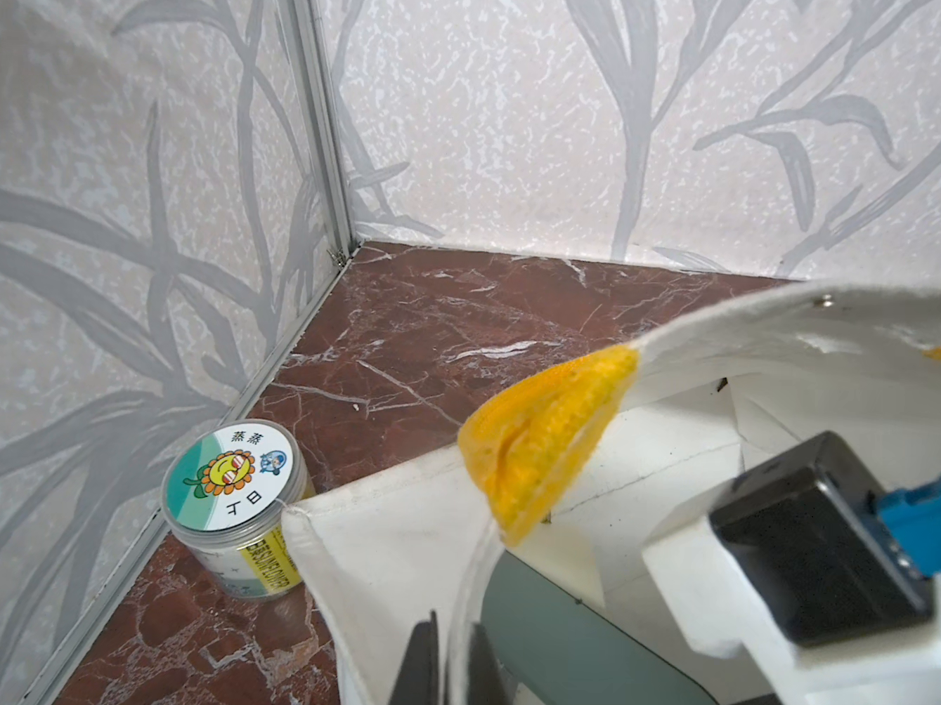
Input: How long is it, the sunflower-lidded jar?
Output: 111 millimetres
